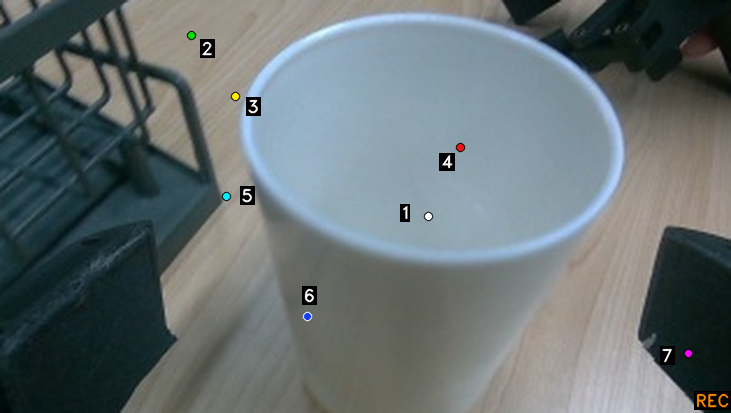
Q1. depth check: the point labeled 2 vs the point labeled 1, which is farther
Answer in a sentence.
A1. The point labeled 2 lies farther out.

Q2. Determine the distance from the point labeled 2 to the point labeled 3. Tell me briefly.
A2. Close to 2.7 inches.

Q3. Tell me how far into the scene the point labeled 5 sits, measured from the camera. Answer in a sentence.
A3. It's roughly 8.6 inches from the lens.

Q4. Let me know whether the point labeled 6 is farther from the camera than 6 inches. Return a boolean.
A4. False

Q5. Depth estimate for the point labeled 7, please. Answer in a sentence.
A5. That's 3.2 inches.

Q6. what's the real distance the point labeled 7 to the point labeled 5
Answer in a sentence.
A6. I get 7.1 inches.

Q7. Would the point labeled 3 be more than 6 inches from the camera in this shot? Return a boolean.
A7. True

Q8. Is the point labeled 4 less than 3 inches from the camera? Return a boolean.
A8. False

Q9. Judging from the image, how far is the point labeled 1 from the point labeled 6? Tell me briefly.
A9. Roughly 2.1 inches.

